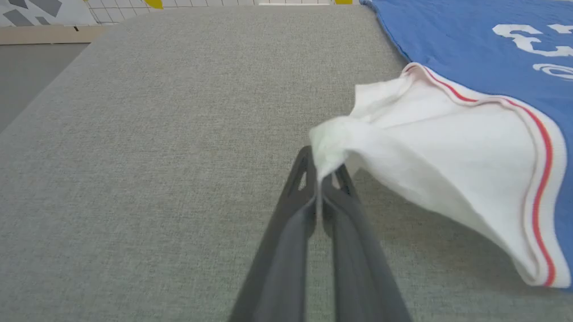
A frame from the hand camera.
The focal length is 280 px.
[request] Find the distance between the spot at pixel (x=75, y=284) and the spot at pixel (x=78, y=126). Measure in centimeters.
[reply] 13.9
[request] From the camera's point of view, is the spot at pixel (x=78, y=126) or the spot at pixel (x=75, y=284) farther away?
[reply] spot at pixel (x=78, y=126)
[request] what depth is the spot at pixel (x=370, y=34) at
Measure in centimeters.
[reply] 27.5
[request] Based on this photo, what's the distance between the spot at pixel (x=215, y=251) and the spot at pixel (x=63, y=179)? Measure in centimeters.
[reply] 13.3
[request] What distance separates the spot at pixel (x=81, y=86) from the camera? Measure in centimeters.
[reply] 28.0
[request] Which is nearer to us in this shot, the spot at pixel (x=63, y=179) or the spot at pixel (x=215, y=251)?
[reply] spot at pixel (x=215, y=251)
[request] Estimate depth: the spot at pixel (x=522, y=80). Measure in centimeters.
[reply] 19.9
